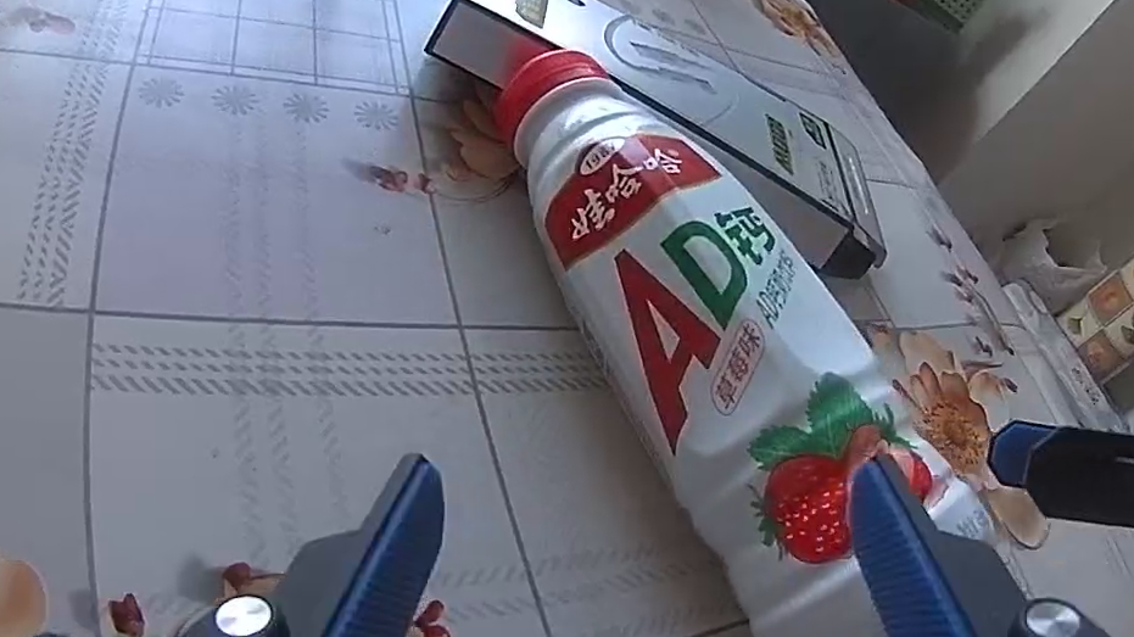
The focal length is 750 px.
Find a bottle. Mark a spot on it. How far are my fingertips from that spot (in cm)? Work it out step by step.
Where the fingertips would meet: at (634, 483), depth ~ 13.1 cm
Bottle: at (755, 394), depth ~ 16.9 cm
Forward = object depth - fingertip depth = 16.9 - 13.1 = 3.8 cm
Right of the fingertips ~ 2.8 cm
Down from the fingertips ~ -1.1 cm
Distance = sqrt(forward**2 + right**2 + down**2) = sqrt(3.8**2 + 2.8**2 + (-1.1)**2) = 4.8 cm
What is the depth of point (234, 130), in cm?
20.3
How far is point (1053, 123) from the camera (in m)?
1.353
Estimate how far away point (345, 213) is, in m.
0.208
